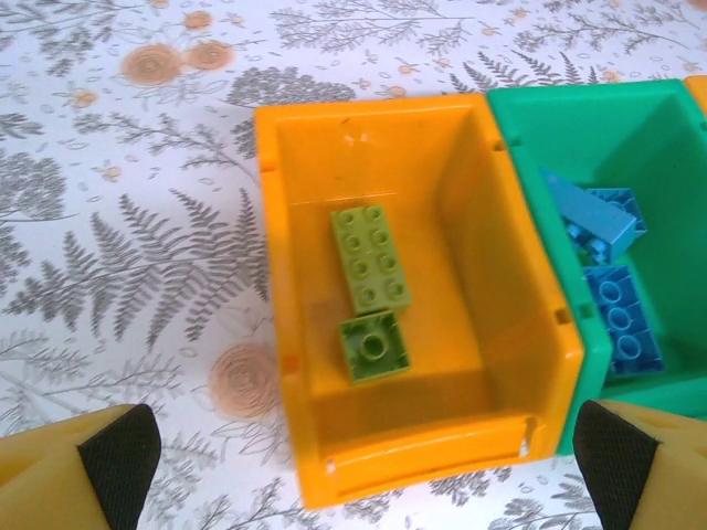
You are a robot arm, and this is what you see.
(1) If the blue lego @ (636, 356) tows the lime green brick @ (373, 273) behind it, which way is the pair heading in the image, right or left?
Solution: right
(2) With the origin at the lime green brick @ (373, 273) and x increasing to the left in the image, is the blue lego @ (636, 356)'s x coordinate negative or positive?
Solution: negative
